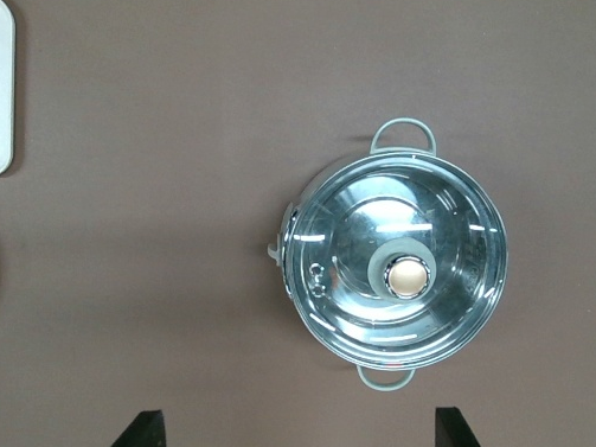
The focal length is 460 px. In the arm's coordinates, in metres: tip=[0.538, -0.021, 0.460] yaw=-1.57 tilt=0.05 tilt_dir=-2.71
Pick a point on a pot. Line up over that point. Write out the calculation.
Pot: pixel (390, 248)
Going straight down, the gripper lands at: (311, 251)
Error right in the picture ≈ 0.080 m
Error up in the picture ≈ 0.012 m
Picture right, in the arm's axes = (cos(yaw), sin(yaw)) = (cos(-1.57), sin(-1.57)) = (0.001, -1.000)
Picture up, in the arm's axes = (-sin(yaw), cos(yaw)) = (1.000, 0.001)
Move = error right * picture right + error up * picture up = 0.080 * (0.001, -1.000) + 0.012 * (1.000, 0.001) = (0.012, -0.080) m
Target = tip + move = (0.538, -0.021) + (0.012, -0.080) = (0.550, -0.101) m
Length of the move = sqrt(0.012^2 + (-0.080)^2) = 0.081 m
Lined up before moving (within 0.02 m)? 0.081 >= 0.02, so no
